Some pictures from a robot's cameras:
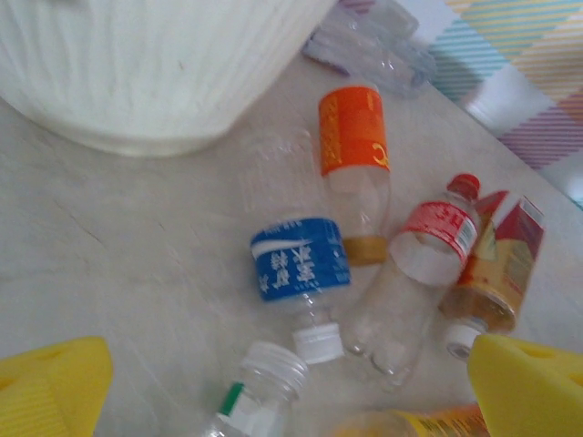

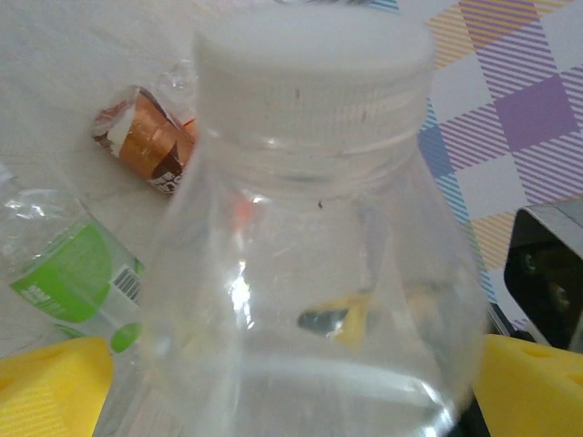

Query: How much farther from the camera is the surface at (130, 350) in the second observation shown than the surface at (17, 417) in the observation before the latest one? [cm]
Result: 16.5 centimeters
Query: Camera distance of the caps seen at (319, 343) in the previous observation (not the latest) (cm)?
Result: 22.4 centimeters
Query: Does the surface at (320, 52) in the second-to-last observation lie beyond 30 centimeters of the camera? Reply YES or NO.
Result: YES
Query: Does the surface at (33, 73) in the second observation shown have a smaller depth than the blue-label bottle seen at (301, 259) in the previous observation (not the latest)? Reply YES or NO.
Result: NO
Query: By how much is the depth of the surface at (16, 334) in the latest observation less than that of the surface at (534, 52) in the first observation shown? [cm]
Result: 19.6 centimeters
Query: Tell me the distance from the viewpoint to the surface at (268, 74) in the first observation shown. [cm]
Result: 20.6 centimeters
